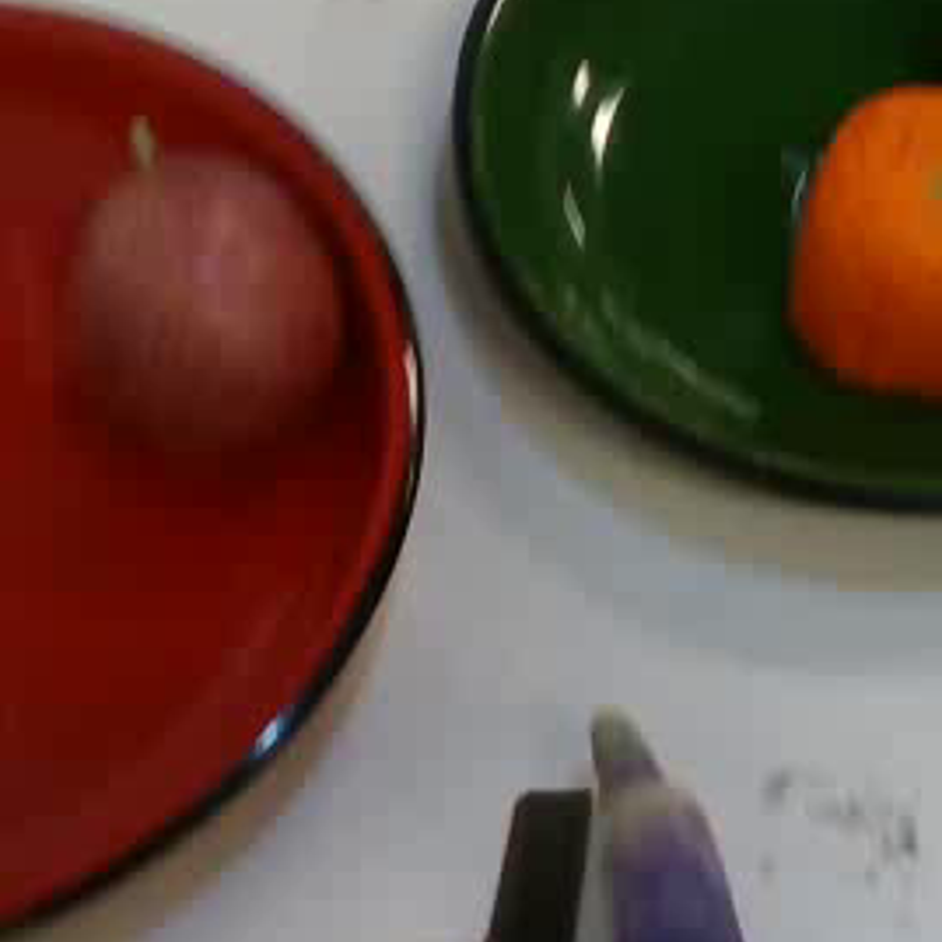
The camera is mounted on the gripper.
<question>In the picture, would the small reddish fruit at (197, 302) be moved right or left to get to the green plate at (670, 96)?
A) right
B) left</question>
<answer>A</answer>
<question>Would you say the small reddish fruit at (197, 302) is narrower than 4.5 cm?
A) No
B) Yes</question>
<answer>A</answer>
<question>If the robot picked up the green plate at (670, 96), which way would it have to carry it in the image to reach the small reddish fruit at (197, 302), down or up?
A) down
B) up</question>
<answer>A</answer>
<question>To bring the small reddish fruit at (197, 302) over to the eggplant, does the robot need to move it down or up in the image?
A) up
B) down</question>
<answer>B</answer>
